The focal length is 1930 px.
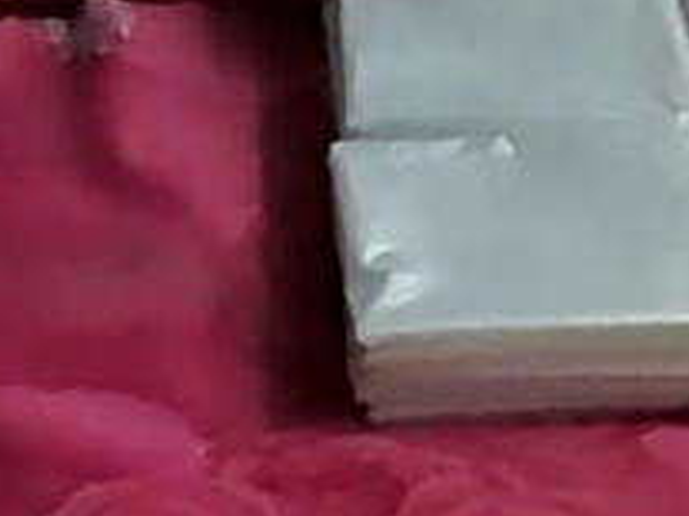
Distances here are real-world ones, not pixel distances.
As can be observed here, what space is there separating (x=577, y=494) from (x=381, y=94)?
0.380 feet

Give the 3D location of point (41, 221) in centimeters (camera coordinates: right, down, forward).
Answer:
(-7.6, -0.9, 48.2)

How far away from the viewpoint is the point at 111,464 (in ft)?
1.372

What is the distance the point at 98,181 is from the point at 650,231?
0.453ft

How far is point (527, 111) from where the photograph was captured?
1.554 feet

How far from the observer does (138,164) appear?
1.618 ft

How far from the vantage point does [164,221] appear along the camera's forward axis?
1.569 ft

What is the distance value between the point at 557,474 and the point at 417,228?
0.067 meters

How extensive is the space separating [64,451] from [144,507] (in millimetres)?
27

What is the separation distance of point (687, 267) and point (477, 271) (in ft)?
0.151

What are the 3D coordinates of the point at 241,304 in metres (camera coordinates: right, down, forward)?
(-0.024, 0.011, 0.459)

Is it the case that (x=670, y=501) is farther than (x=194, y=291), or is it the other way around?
(x=194, y=291)

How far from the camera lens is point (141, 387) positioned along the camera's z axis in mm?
439

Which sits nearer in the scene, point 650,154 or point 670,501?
point 670,501

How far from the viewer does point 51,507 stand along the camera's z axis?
0.412 meters

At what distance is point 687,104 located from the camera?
0.477 meters

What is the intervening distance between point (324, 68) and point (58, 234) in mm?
86

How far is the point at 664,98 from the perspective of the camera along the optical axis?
47.7 cm

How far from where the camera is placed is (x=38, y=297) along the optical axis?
0.460m

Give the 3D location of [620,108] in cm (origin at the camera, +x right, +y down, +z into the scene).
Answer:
(6.5, -3.5, 47.3)
